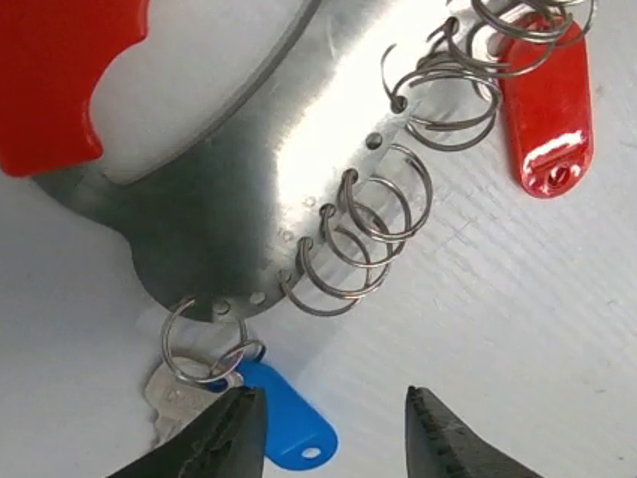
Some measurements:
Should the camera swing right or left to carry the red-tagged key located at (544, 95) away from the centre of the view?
left
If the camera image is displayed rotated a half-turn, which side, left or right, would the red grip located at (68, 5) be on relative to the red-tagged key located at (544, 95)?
right
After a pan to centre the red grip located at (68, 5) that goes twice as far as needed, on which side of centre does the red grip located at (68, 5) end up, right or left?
right
